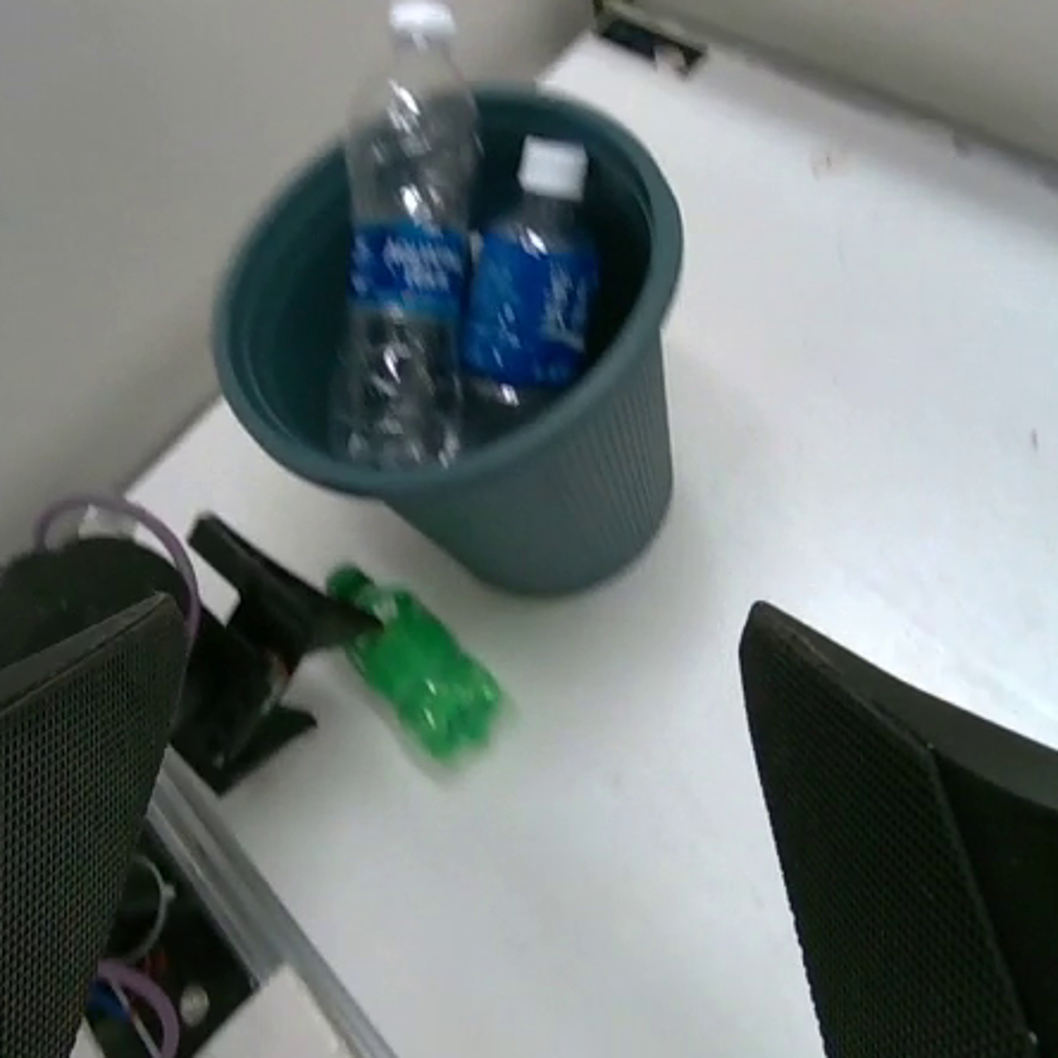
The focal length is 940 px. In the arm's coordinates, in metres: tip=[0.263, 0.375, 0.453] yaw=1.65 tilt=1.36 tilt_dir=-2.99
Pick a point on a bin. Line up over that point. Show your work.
Bin: pixel (573, 501)
Where the gripper would land: (719, 874)
Gap right in the image ≈ -0.043 m
Gap up in the image ≈ 0.165 m
Image right, in the arm's axes = (cos(yaw), sin(yaw)) = (cos(1.65), sin(1.65)) = (-0.079, 0.997)
Image up, in the arm's axes = (-sin(yaw), cos(yaw)) = (-0.997, -0.079)
Move = gap right · image right + gap up · image up = -0.043 · (-0.079, 0.997) + 0.165 · (-0.997, -0.079) = (-0.161, -0.056) m
Target = tip + move = (0.263, 0.375) + (-0.161, -0.056) = (0.102, 0.319) m
Length of the move = √((-0.161)² + (-0.056)²) = 0.170 m
Already lined up (within 0.02 m)? 0.170 ≥ 0.02, so no
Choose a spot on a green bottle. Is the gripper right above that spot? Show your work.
Green bottle: pixel (422, 668)
Where the gripper would land: (719, 874)
Gap right in the image ≈ -0.158 m
Gap up in the image ≈ 0.115 m
Image right, in the arm's axes = (cos(yaw), sin(yaw)) = (cos(1.65), sin(1.65)) = (-0.079, 0.997)
Image up, in the arm's axes = (-sin(yaw), cos(yaw)) = (-0.997, -0.079)
Move = gap right · image right + gap up · image up = -0.158 · (-0.079, 0.997) + 0.115 · (-0.997, -0.079) = (-0.102, -0.167) m
Target = tip + move = (0.263, 0.375) + (-0.102, -0.167) = (0.161, 0.208) m
Length of the move = √((-0.102)² + (-0.167)²) = 0.196 m
Lined up (within 0.02 m)? 0.196 ≥ 0.02, so no
